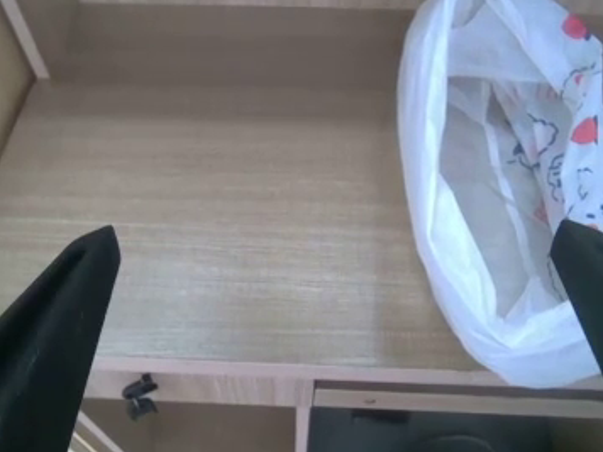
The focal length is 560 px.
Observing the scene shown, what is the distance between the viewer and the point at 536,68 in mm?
548

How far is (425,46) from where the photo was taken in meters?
0.47

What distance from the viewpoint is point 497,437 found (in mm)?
1098

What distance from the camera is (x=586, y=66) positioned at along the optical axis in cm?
51.9

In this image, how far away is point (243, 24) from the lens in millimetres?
692

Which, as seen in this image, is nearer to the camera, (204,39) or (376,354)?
(376,354)

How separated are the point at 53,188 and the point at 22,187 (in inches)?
1.18

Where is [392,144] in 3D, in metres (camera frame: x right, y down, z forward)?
(0.090, -0.080, 0.580)

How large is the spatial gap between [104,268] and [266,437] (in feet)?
3.04

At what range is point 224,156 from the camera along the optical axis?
22.05 inches

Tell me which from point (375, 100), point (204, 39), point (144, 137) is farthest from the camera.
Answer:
point (204, 39)

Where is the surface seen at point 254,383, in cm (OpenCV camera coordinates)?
(-4.3, 14.6, 50.7)

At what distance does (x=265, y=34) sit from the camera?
682 mm

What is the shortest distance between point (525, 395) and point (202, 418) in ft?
2.06

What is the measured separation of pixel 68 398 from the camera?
0.10 metres

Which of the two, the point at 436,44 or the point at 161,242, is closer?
the point at 436,44

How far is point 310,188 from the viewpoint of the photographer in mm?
540

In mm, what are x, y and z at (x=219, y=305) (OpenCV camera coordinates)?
(-68, 67, 458)

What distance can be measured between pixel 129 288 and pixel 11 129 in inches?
10.21

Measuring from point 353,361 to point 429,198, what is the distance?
0.464 feet

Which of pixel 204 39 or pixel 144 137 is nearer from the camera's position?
pixel 144 137

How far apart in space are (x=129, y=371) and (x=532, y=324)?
0.31 m

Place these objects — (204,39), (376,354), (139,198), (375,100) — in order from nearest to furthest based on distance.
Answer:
1. (376,354)
2. (139,198)
3. (375,100)
4. (204,39)
